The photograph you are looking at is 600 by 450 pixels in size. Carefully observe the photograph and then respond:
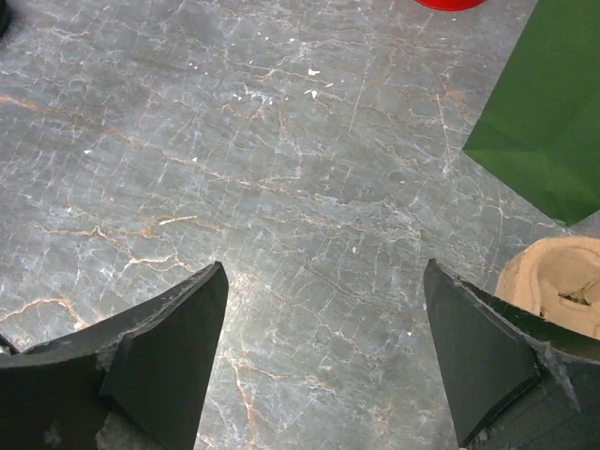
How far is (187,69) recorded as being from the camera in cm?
41.5

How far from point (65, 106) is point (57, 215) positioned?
0.116 metres

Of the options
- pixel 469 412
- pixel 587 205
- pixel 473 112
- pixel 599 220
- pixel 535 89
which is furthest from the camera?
pixel 473 112

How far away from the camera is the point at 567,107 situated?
241 millimetres

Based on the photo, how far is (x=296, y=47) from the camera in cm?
41.0

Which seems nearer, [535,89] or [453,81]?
[535,89]

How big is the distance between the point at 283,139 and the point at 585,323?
281 millimetres

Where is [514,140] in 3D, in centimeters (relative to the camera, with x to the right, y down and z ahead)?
(16.4, -6.5, 29.7)

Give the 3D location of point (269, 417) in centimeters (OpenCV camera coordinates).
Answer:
(-2.2, 14.4, 30.5)

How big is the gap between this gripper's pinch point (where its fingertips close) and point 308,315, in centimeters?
18.4

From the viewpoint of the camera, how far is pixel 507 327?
0.083 meters

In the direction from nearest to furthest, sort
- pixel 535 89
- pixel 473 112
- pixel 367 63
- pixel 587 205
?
pixel 535 89 → pixel 587 205 → pixel 473 112 → pixel 367 63

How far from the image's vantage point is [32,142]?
0.408m

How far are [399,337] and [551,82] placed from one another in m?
0.205

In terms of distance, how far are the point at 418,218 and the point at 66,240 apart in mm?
309

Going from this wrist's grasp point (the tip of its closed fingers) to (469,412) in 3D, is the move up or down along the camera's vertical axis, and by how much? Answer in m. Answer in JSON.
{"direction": "down", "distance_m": 0.030}

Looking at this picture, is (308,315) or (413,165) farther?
(413,165)

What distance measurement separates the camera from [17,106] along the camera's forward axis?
42.4 centimetres

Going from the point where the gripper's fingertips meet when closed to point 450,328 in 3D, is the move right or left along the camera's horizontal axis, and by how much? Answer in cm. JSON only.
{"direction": "right", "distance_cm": 3.5}

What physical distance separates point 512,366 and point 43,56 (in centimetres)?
52.0

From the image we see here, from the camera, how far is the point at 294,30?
1.369ft

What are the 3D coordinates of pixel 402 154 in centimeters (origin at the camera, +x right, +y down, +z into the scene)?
(9.3, -6.4, 36.0)

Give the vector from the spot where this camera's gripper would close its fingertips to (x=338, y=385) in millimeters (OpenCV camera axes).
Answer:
(21, 105, 156)

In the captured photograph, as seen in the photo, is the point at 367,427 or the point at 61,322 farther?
the point at 61,322

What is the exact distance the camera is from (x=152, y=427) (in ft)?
0.293

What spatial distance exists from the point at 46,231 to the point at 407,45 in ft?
1.249

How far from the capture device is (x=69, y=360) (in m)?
0.065
